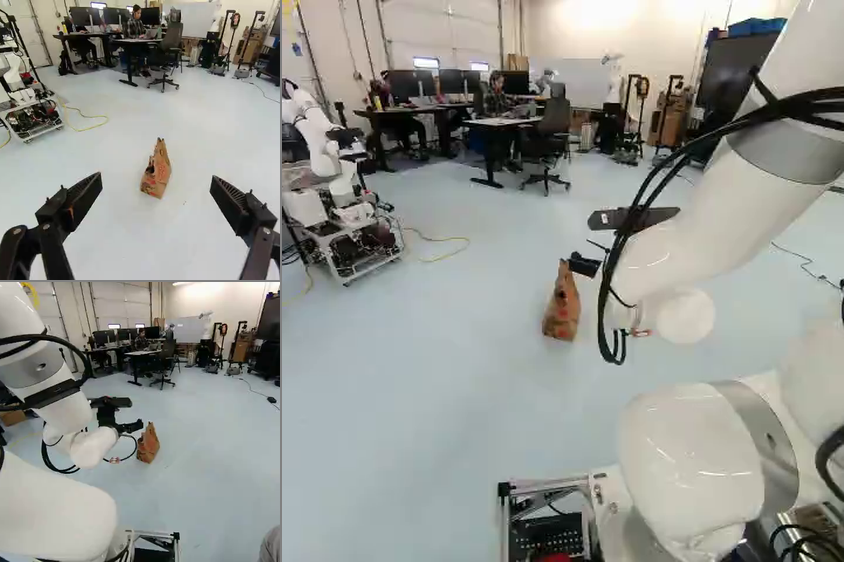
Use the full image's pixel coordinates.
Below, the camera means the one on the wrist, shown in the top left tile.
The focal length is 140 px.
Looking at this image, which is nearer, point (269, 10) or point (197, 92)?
point (197, 92)

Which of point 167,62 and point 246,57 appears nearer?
point 167,62

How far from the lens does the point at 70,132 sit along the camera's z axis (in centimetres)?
185.6

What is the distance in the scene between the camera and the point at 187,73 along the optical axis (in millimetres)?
4087

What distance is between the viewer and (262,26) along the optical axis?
409.8 cm

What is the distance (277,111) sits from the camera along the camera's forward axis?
2055 mm

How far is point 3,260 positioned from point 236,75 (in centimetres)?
490.4

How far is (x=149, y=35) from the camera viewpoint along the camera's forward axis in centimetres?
272.9

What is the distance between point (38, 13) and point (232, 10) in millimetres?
5013

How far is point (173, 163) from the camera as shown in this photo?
1.325 meters

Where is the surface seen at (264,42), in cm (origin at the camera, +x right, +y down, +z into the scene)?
(410.2, -325.7, 422.5)

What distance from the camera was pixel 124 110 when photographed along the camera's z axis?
2307mm

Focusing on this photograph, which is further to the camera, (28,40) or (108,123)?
(28,40)

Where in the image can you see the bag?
(157, 171)

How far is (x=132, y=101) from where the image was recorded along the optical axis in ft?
8.401

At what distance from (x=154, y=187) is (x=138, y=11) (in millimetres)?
3391

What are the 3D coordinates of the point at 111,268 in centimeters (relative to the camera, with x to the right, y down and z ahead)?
(-16.0, 71.5, 76.0)

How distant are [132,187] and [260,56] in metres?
6.041
